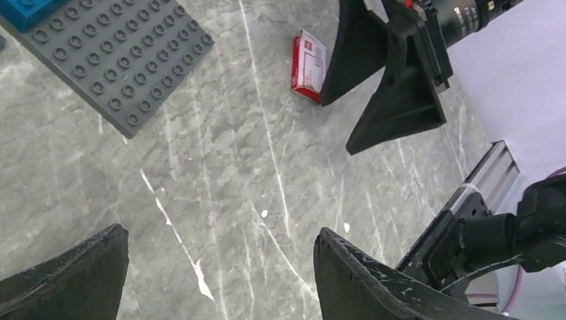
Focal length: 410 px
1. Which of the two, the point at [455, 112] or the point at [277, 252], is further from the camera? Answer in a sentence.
Looking at the point at [455, 112] and the point at [277, 252], the one further back is the point at [455, 112].
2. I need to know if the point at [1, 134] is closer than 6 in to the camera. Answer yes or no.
No
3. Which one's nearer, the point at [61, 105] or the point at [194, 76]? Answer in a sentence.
In the comparison between the point at [61, 105] and the point at [194, 76], the closer to the camera is the point at [61, 105].
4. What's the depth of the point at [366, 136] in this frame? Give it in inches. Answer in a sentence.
The z-distance from the camera to the point at [366, 136] is 13.8 in.
